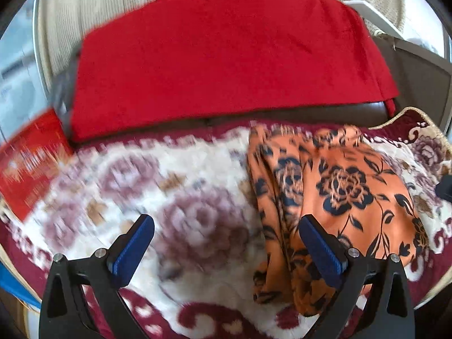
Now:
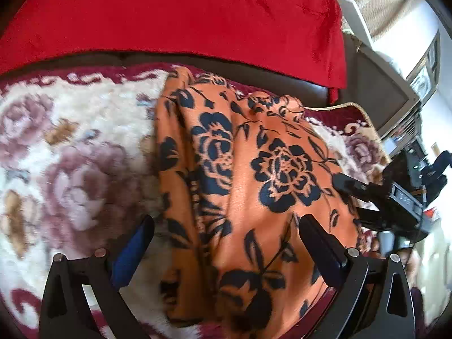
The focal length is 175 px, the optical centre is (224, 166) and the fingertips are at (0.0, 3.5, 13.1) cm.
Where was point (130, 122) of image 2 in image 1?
[228, 172]
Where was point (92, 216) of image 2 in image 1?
[205, 236]
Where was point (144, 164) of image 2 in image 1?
[244, 200]
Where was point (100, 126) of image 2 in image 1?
[205, 176]
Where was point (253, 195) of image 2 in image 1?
[318, 206]
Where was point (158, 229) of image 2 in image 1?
[256, 241]
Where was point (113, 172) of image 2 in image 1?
[221, 207]
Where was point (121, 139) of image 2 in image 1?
[224, 184]
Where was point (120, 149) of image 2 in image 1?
[224, 192]
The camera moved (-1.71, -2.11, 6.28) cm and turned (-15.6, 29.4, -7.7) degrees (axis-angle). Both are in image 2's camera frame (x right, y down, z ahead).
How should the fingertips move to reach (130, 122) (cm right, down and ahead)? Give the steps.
In image 1: (228, 172)
Lens distortion: too large to triangulate
Depth ≈ 18.1 cm
Right of the camera ≈ -11.2 cm
Down from the camera ≈ -5.1 cm
From the fingertips = (right, down, depth) − fingertips = (-11.2, -5.1, 18.1) − (0.0, 3.5, 13.1) = (-11.2, -8.6, 5.0) cm
Would the fingertips close on that exact spot? no
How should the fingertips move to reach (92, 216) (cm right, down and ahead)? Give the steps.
In image 1: (205, 236)
Lens distortion: too large to triangulate
Depth ≈ 11.8 cm
Right of the camera ≈ -11.7 cm
Down from the camera ≈ 4.5 cm
From the fingertips = (right, down, depth) − fingertips = (-11.7, 4.5, 11.8) − (0.0, 3.5, 13.1) = (-11.7, 1.0, -1.3) cm
Would the fingertips close on that exact spot? no
